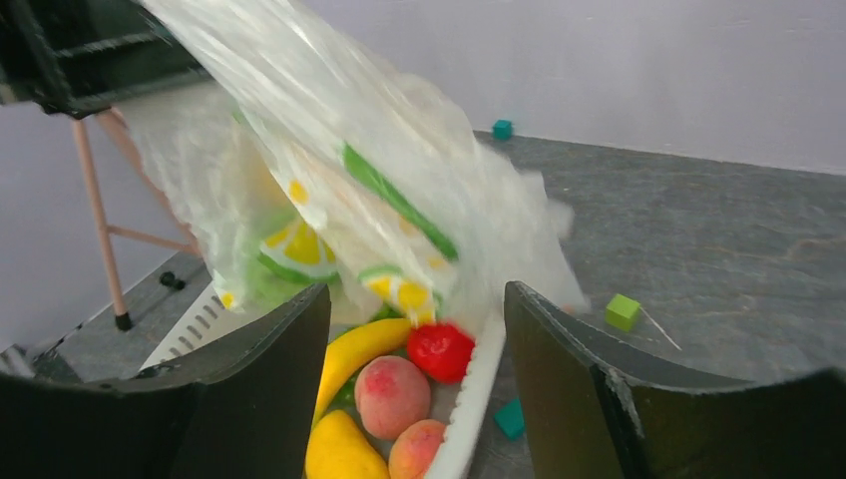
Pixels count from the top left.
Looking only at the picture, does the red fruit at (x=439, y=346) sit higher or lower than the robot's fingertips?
In the picture, the red fruit at (x=439, y=346) appears lower than the robot's fingertips.
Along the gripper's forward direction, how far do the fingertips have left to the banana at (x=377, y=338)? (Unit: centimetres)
11.8 centimetres or so.
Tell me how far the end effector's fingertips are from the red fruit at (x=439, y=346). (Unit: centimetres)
Around 26.9 centimetres to the red fruit at (x=439, y=346).
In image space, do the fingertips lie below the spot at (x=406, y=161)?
Yes.
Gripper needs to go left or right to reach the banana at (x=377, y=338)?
For the banana at (x=377, y=338), it's left.
